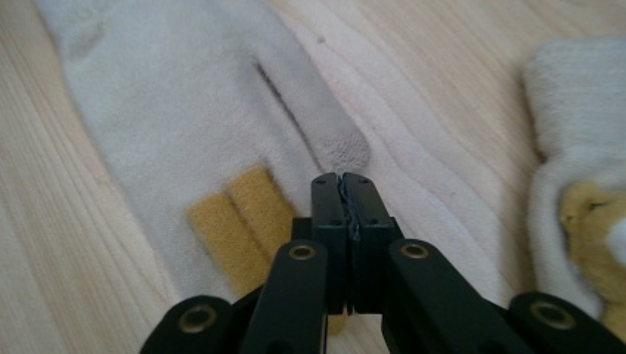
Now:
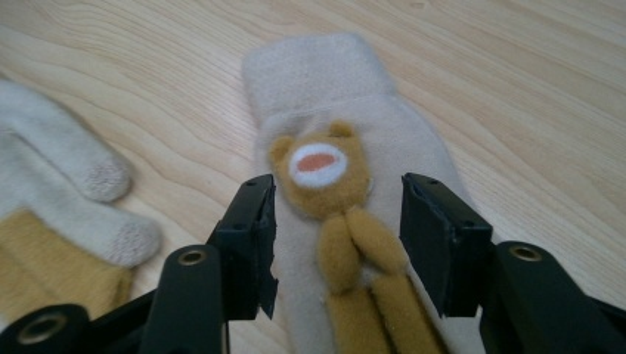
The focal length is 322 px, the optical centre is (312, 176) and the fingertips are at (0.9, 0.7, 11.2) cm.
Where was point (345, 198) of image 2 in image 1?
out of view
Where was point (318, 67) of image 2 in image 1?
out of view
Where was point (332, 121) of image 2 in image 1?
out of view
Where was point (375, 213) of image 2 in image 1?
out of view
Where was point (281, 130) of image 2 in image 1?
[583, 170]
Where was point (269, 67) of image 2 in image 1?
[583, 74]
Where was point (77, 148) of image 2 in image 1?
[325, 106]
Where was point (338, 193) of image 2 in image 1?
out of view
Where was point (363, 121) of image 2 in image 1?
out of view
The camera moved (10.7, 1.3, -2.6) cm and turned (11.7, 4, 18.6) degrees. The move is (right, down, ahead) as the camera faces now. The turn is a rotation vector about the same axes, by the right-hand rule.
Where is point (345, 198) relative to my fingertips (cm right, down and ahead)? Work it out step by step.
In image 1: out of view, so can't triangulate
Depth by eye: about 13.8 cm
Right of the camera = (x - centre x) * depth / focal length = (345 - 312) * 13.8 / 322 = 1.4 cm
Down from the camera = (y - centre y) * depth / focal length = (198 - 176) * 13.8 / 322 = 0.9 cm
From the fingertips = (right, down, depth) - fingertips = (1.4, 0.9, 13.8) - (0.9, 0.7, 11.2) = (0.5, 0.2, 2.6) cm
Would closing now pinch that exact spot? no
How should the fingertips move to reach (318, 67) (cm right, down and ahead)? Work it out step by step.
In image 1: out of view, so can't triangulate
Depth by eye: about 17.1 cm
Right of the camera = (x - centre x) * depth / focal length = (318 - 312) * 17.1 / 322 = 0.3 cm
Down from the camera = (y - centre y) * depth / focal length = (67 - 176) * 17.1 / 322 = -5.8 cm
From the fingertips = (right, down, depth) - fingertips = (0.3, -5.8, 17.1) - (0.9, 0.7, 11.2) = (-0.6, -6.5, 5.9) cm
Would closing now pinch that exact spot? no
